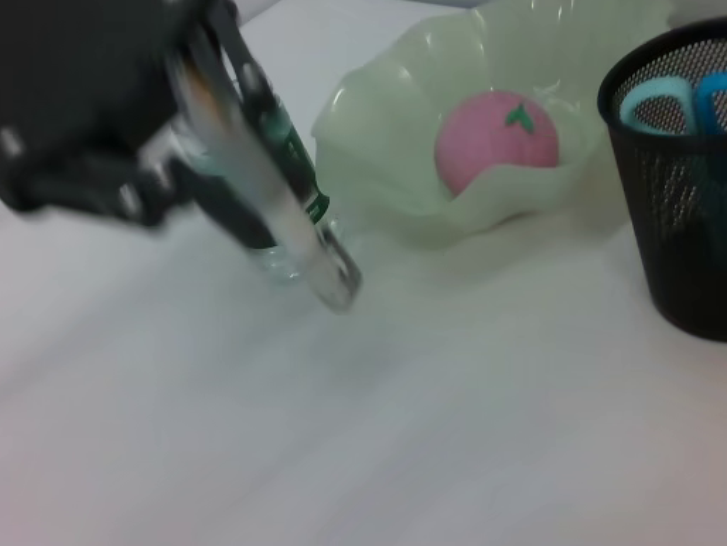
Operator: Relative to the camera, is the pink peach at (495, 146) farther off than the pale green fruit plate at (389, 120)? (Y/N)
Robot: N
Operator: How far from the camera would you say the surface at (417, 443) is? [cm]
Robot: It's 37.3 cm away.
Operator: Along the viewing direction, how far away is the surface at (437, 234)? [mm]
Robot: Depth: 481 mm.
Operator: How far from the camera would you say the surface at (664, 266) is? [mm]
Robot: Estimated at 346 mm.
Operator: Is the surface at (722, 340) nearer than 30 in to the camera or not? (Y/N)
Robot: Y
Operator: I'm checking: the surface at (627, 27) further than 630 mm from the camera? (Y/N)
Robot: N
